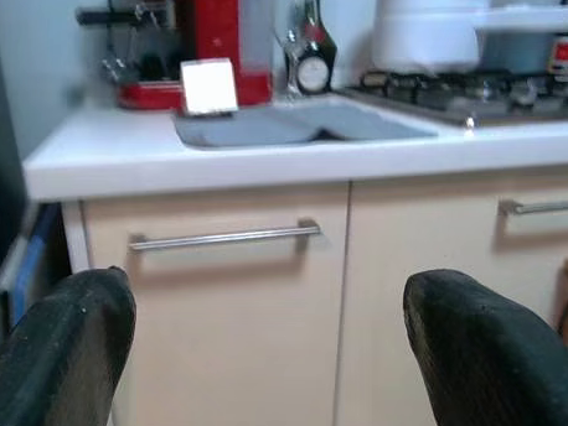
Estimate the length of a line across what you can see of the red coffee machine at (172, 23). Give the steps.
Real size ≈ 32.6 cm
Endpoints: (79, 23), (272, 23)
Size in the image = 272 − 79 = 193 px
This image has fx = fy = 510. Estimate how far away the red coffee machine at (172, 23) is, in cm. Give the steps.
Depth = focal length × real size / size in the image = 510 × 32.6 / 193 = 86.1 cm
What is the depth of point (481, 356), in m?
0.073
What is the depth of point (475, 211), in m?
0.608
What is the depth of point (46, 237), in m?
0.539
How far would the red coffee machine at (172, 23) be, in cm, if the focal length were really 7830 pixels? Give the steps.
Depth = focal length × real size / size in the image = 7830 × 32.6 / 193 = 1322.6 cm
